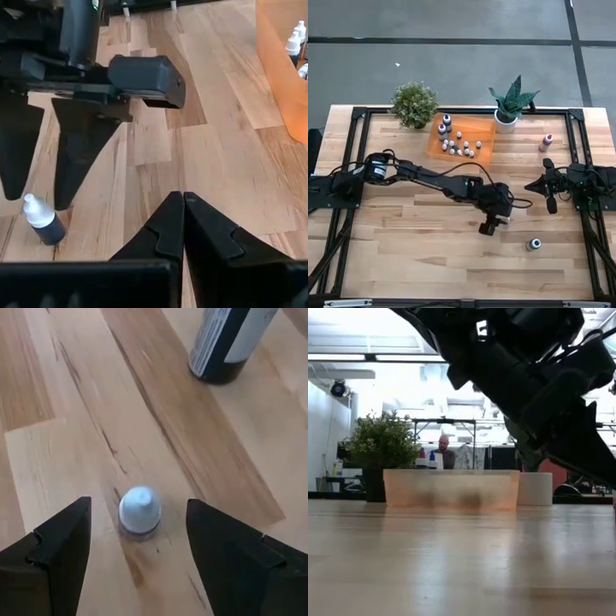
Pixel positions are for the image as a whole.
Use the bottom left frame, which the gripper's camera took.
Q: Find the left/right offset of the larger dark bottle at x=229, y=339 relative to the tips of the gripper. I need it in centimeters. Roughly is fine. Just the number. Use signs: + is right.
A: 5
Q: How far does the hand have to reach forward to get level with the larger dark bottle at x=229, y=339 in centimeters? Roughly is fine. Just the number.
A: 6
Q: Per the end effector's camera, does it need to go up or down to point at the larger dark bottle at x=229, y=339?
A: up
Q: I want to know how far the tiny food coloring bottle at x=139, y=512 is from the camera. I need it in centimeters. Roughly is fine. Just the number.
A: 10
